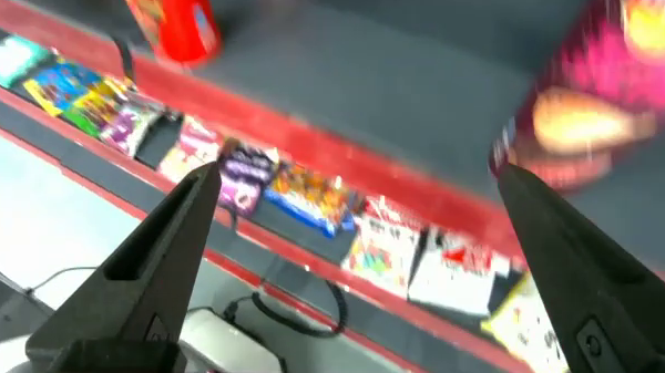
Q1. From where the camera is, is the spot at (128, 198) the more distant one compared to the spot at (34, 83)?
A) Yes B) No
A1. A)

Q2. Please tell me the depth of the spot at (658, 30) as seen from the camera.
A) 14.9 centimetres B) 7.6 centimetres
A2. A)

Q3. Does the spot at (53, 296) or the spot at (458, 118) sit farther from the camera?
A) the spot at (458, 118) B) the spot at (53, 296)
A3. B)

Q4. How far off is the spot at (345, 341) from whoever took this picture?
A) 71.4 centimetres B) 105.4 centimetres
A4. B)

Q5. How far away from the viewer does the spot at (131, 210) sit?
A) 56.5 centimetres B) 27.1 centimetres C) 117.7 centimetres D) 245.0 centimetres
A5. C)

